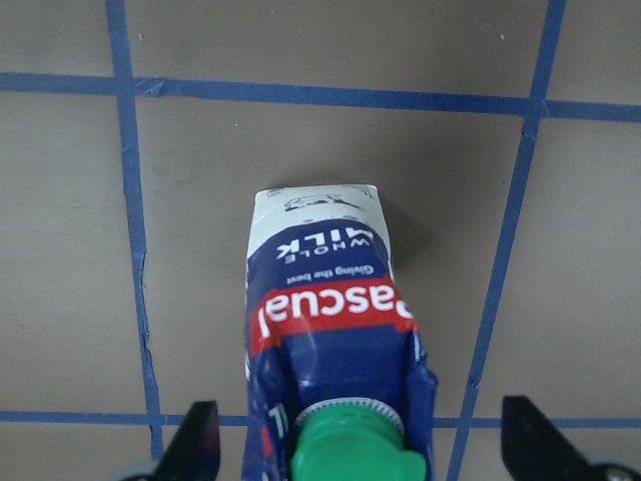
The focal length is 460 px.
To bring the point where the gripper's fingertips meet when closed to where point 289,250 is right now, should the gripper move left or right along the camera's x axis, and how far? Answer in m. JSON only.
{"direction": "left", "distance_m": 0.024}

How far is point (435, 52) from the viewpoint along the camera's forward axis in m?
0.26

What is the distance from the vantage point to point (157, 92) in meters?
0.26

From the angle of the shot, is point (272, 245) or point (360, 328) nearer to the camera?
point (360, 328)

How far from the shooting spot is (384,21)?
0.25 metres

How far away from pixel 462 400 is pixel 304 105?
248 mm

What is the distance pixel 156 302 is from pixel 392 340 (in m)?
0.23

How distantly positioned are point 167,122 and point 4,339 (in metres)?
0.20

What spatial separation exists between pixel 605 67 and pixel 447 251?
14.0 centimetres

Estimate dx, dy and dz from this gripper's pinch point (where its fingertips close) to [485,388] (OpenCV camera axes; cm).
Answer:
(11.0, 5.5, 19.2)

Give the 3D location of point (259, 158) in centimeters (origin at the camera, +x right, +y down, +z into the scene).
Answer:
(-4.0, -4.7, 27.8)

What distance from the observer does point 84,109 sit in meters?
0.26

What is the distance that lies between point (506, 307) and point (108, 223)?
27.1 cm

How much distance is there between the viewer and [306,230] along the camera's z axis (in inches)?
6.79

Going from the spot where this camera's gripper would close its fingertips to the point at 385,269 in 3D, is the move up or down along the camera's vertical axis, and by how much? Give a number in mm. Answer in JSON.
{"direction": "up", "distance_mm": 50}

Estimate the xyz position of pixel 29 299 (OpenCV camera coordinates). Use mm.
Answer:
(-198, 41, 308)

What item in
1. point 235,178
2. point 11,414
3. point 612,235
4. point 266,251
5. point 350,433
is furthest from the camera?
point 11,414

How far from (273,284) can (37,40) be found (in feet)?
0.70

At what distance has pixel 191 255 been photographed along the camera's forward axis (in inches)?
11.85

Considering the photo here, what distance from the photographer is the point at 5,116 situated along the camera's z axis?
26.4 cm

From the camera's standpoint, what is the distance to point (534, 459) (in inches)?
4.27

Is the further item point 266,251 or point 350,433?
point 266,251

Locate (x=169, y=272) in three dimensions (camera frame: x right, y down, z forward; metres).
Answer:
(-0.103, 0.023, 0.305)

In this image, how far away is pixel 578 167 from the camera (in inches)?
11.35

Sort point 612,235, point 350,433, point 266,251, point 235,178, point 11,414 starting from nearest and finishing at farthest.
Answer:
point 350,433, point 266,251, point 235,178, point 612,235, point 11,414

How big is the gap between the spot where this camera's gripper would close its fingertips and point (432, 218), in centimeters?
16.6

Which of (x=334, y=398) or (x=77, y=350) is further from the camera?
(x=77, y=350)
